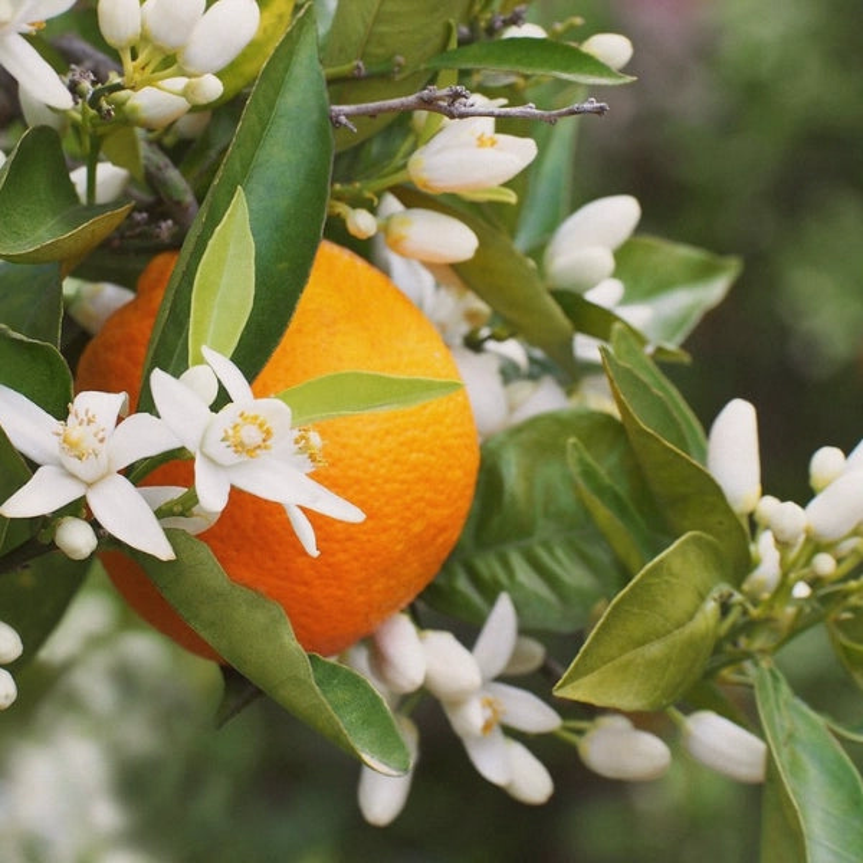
**Question:** What's the camera's distance to the spot at pixel <121, 449>?
A: 360 millimetres
B: 167 millimetres
**Answer:** A

**Question:** What's the camera's distance to the white flower bud @ <737, 455>?
A: 444 millimetres
B: 901 millimetres
C: 1831 millimetres
**Answer:** A

**Question:** What's the camera's distance to the orange fruit?
A: 1047 millimetres
B: 643 millimetres
C: 242 millimetres
D: 395 millimetres
**Answer:** D

**Question:** What's the camera's distance to the white blossom @ <248, 448>?
A: 49 millimetres
B: 184 millimetres
C: 355 millimetres
D: 95 millimetres
**Answer:** C

**Question:** What's the camera's distance to the branch @ <453, 107>?
A: 265 millimetres
B: 393 millimetres
**Answer:** B

